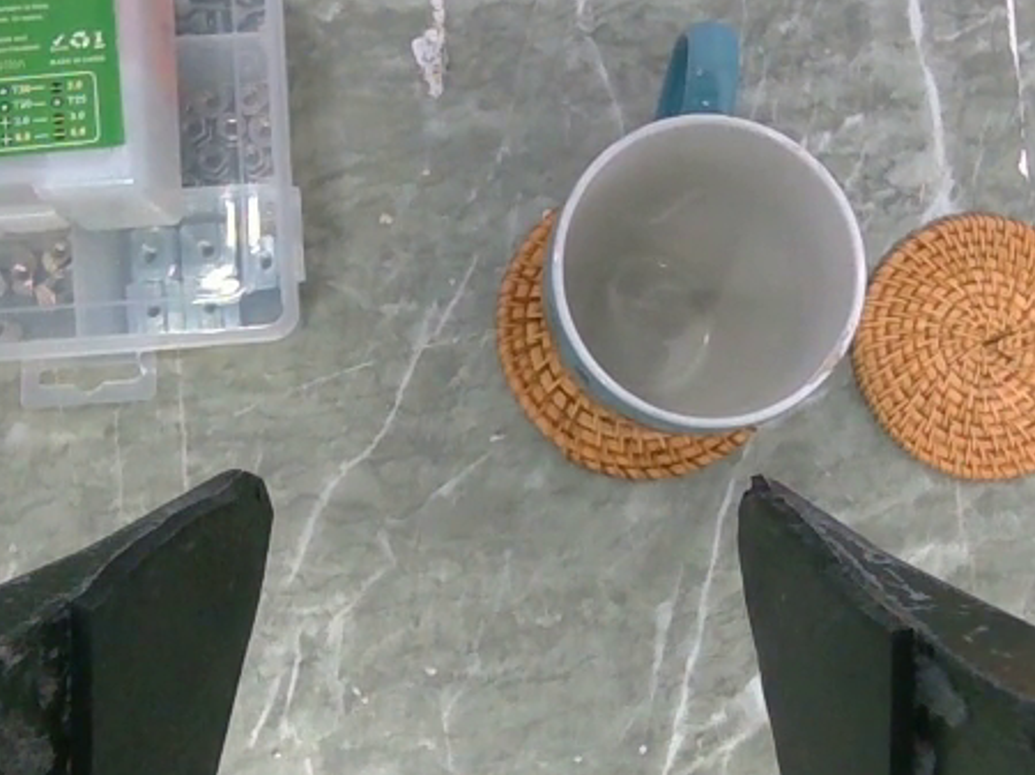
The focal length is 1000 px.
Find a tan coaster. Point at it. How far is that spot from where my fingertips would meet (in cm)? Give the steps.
Where the fingertips would meet: at (499, 491), depth ≈ 14.9 cm
Tan coaster: at (985, 320), depth ≈ 36.7 cm
Forward = object depth - fingertip depth = 36.7 - 14.9 = 21.8 cm
Right of the fingertips ≈ 17.1 cm
Down from the fingertips ≈ -3.7 cm
Total distance = sqrt(forward^2 + right^2 + down^2) = sqrt(21.8^2 + 17.1^2 + (-3.7)^2) = 28.0 cm
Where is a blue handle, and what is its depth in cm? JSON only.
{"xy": [702, 74], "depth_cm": 28.0}
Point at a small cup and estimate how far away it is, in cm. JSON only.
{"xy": [709, 258], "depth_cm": 34.2}
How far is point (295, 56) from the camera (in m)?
0.37
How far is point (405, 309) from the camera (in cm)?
35.9
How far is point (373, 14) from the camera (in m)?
0.37
